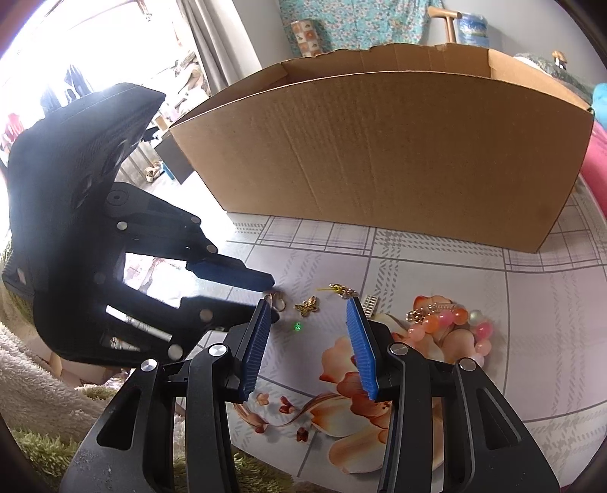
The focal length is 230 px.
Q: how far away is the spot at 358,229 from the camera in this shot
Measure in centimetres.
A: 17.9 cm.
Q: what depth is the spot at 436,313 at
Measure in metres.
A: 0.120 m.
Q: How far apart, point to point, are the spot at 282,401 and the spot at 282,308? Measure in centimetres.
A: 6.4 cm.
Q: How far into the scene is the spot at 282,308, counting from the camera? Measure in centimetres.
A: 15.8 cm.
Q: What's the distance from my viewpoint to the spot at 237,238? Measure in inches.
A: 8.6 in.
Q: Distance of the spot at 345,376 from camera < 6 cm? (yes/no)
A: No.
